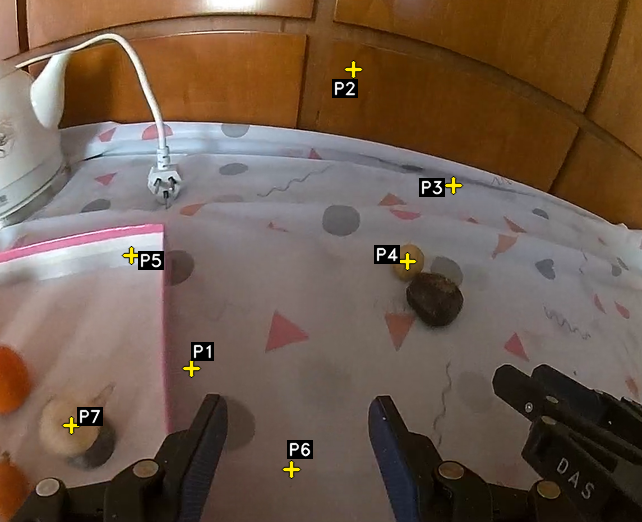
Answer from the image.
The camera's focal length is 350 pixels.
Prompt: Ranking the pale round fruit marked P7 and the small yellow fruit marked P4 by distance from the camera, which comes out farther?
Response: small yellow fruit

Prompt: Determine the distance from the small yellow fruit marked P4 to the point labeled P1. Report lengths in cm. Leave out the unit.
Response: 17

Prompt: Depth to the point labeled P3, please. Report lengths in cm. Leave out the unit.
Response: 40

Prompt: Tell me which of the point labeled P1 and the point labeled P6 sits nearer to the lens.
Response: point labeled P6

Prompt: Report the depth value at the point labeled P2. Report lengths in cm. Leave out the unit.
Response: 35

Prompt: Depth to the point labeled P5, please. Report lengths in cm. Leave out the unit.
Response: 21

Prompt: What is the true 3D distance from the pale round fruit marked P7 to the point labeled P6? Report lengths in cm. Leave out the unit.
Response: 11

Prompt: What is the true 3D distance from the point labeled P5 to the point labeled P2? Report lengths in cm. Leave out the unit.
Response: 31

